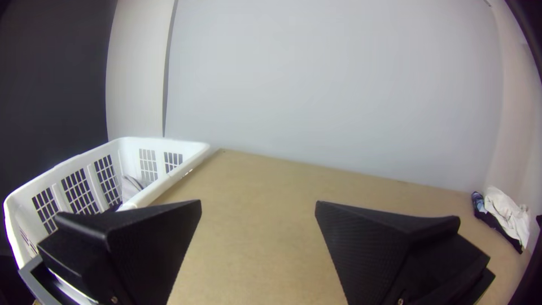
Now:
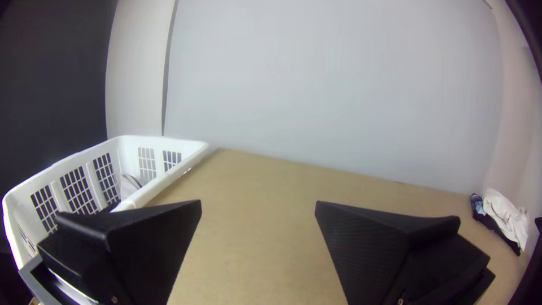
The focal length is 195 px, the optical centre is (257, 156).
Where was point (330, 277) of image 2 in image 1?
[333, 277]
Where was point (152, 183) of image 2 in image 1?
[153, 184]
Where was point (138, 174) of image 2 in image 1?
[139, 176]
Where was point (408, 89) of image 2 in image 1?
[408, 88]
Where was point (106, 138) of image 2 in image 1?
[107, 140]
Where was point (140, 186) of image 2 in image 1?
[141, 187]
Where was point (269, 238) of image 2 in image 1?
[271, 238]
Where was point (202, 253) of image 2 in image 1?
[205, 254]
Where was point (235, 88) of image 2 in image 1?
[236, 89]
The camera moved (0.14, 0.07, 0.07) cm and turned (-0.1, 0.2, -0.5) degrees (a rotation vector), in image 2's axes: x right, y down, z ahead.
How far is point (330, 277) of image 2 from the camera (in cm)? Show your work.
In image 1: (333, 277)
Lens distortion: too large to triangulate
Depth: about 19.2 cm
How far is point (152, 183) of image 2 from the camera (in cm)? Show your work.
In image 1: (153, 184)
Lens distortion: too large to triangulate
Depth: about 29.5 cm
